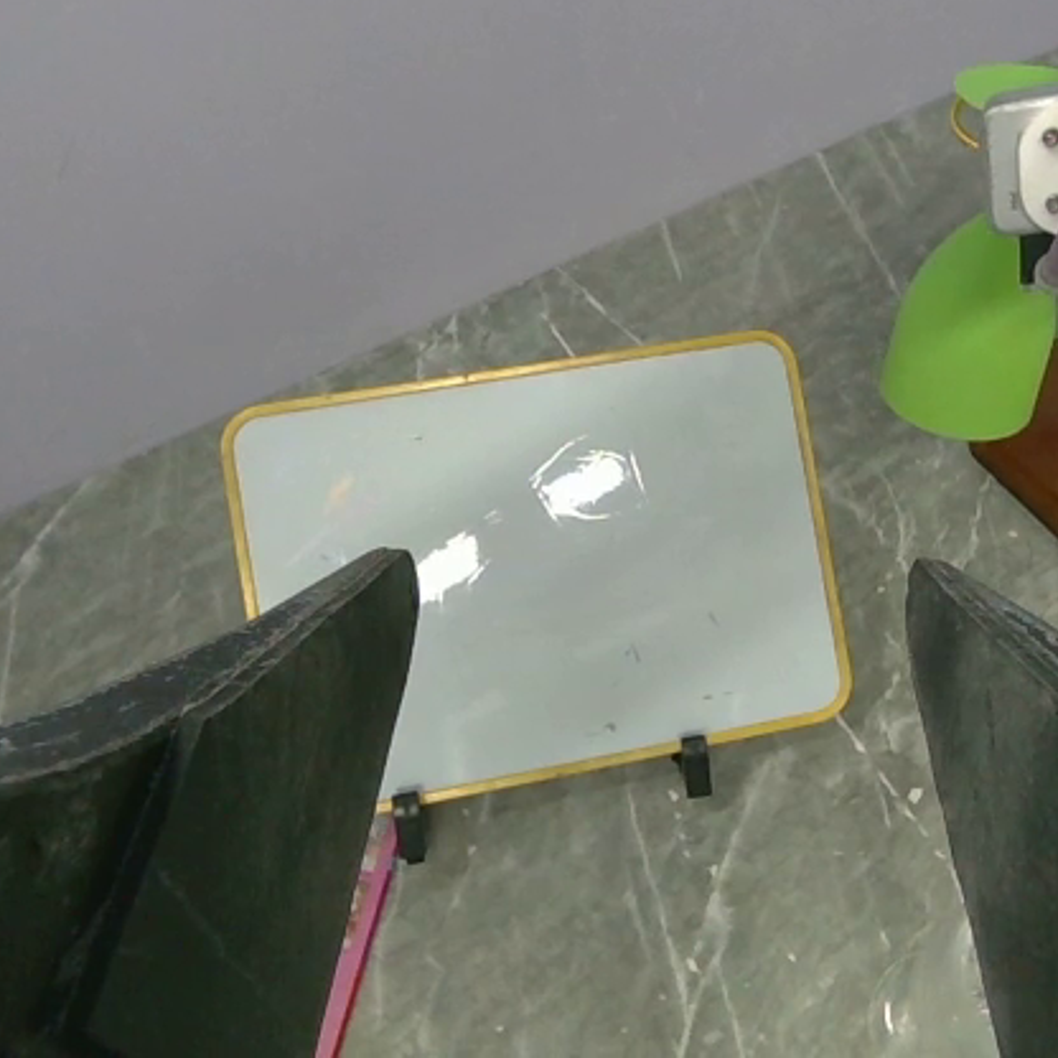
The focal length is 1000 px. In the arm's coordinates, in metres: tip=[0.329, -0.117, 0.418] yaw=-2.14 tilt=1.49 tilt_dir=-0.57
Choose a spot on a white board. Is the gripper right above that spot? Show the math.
White board: at (611, 517)
Where the gripper would land: (704, 980)
Error right in the image ≈ -0.045 m
Error up in the image ≈ 0.204 m
Image right, in the arm's axes = (cos(yaw), sin(yaw)) = (cos(-2.14), sin(-2.14)) = (-0.539, -0.842)
Image up, in the arm's axes = (-sin(yaw), cos(yaw)) = (0.842, -0.539)
Move = error right × image right + error up × image up = -0.045 × (-0.539, -0.842) + 0.204 × (0.842, -0.539) = (0.196, -0.072) m
Goal = tip + move = (0.329, -0.117) + (0.196, -0.072) = (0.525, -0.189) m
Length of the move = √(0.196² + (-0.072)²) = 0.209 m
Lined up (within 0.02 m)? 0.209 ≥ 0.02, so no
